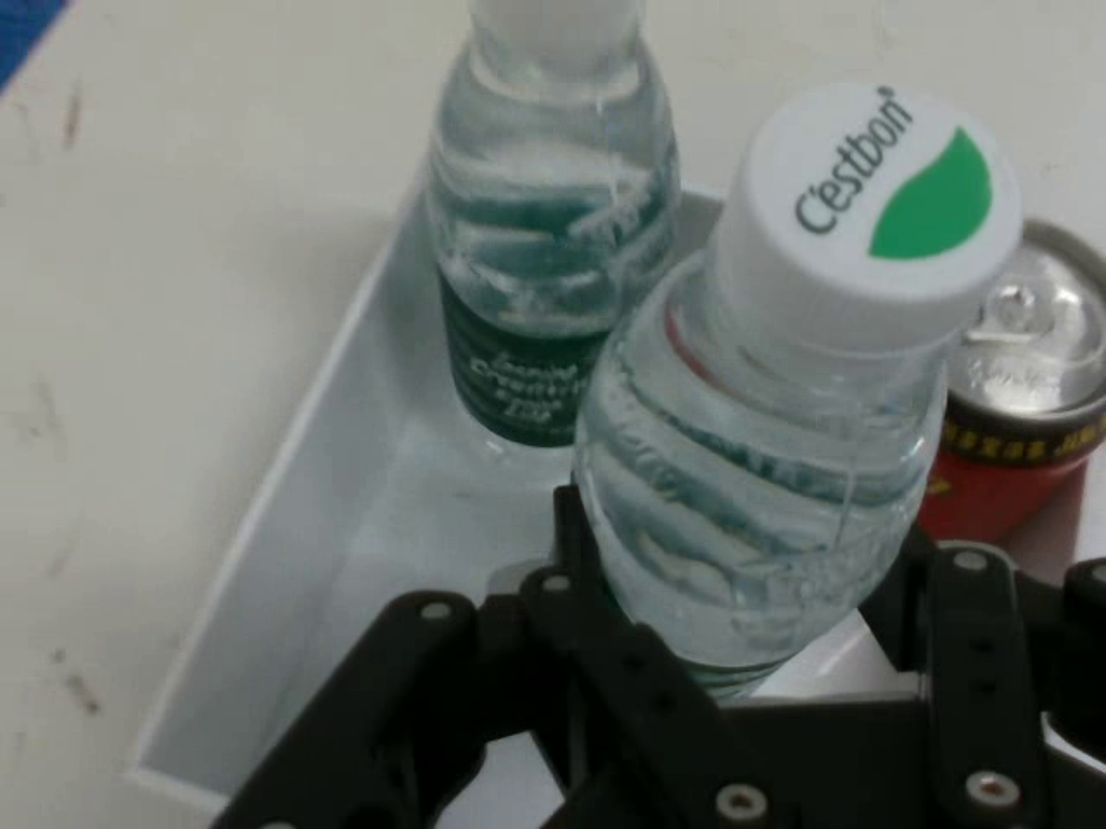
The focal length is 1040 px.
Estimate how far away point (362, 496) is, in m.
0.32
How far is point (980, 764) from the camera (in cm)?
9.7
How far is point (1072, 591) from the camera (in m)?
0.14
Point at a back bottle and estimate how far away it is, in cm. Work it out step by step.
Position in the image: (545, 261)
Edges: (432, 224), (673, 224)
Apparent size = 673 - 432 = 241 px
Real size ≈ 5.4 cm
Distance from the camera = focal length · real size / apparent size = 1040 · 5.4 / 241 = 23.3 cm
